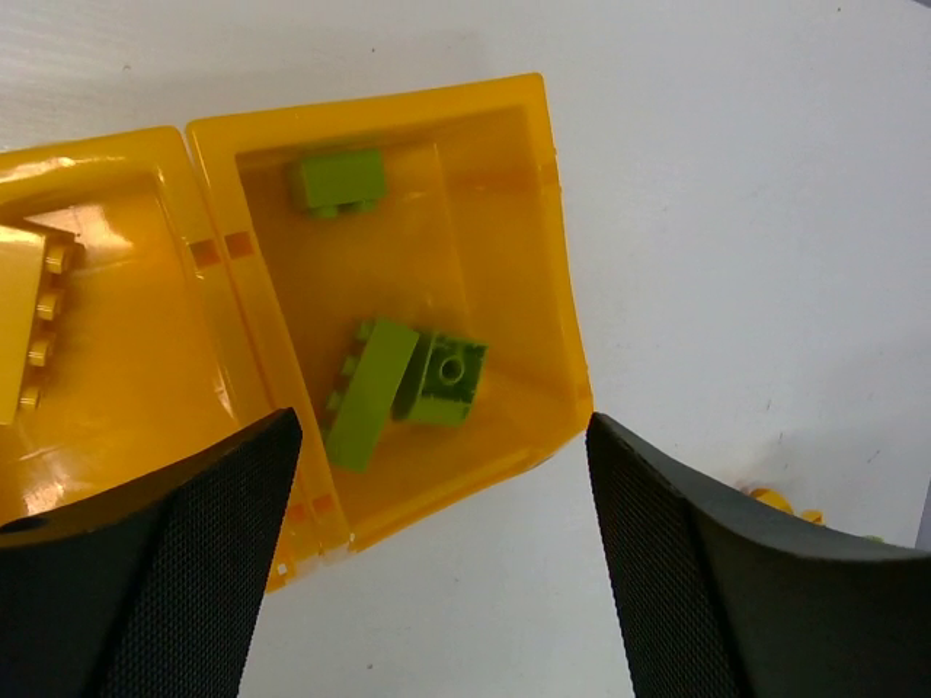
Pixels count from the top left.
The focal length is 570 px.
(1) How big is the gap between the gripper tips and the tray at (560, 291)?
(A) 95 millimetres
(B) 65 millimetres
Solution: A
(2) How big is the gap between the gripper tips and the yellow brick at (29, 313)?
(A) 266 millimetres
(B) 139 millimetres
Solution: B
